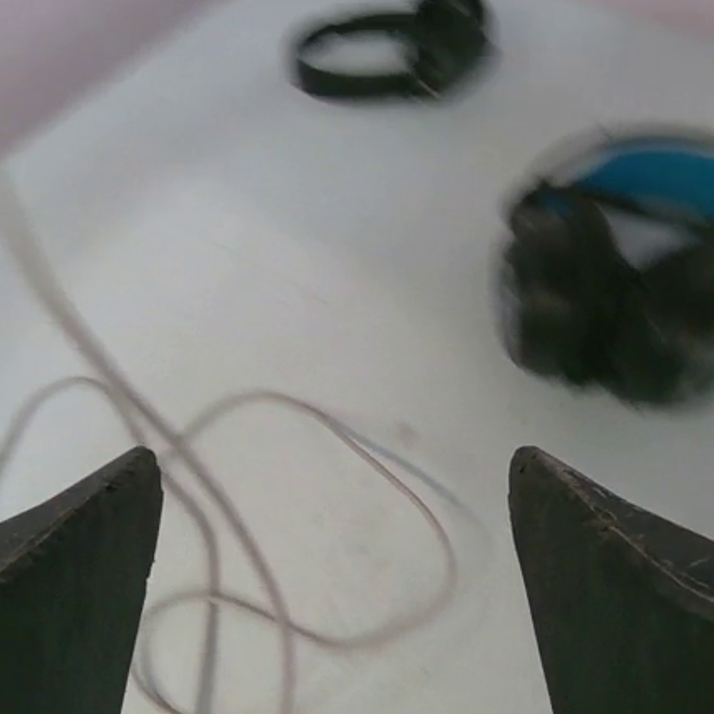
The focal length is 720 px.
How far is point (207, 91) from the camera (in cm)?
67.4
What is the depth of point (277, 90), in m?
0.65
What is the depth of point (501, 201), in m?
0.53
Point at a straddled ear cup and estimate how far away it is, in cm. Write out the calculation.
Position in the image: (565, 274)
Opposite edges: (528, 369), (587, 200)
Span in pixels = √((587 - 528)² + (369 - 200)²) = 179 px
True span ≈ 9.9 cm
Distance = focal length × true span / span in pixels = 720 × 9.9 / 179 = 39.8 cm
